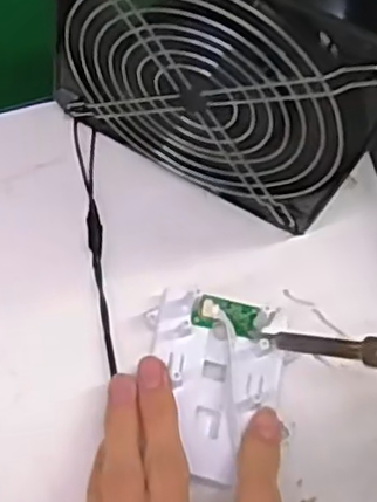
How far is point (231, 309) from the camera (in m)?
0.353
